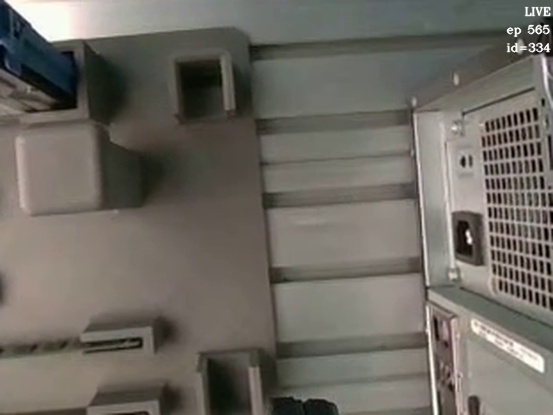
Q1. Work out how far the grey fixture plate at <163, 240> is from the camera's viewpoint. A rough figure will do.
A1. ~37 centimetres

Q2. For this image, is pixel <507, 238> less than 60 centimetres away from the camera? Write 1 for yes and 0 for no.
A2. 1

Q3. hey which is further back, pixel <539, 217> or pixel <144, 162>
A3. Pixel <144, 162>

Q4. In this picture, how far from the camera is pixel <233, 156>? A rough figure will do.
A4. ~37 centimetres

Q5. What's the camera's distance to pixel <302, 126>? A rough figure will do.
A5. ~38 centimetres

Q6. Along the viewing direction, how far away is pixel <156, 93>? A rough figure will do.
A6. ~37 centimetres

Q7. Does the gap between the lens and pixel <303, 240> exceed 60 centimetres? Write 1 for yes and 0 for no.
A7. 0

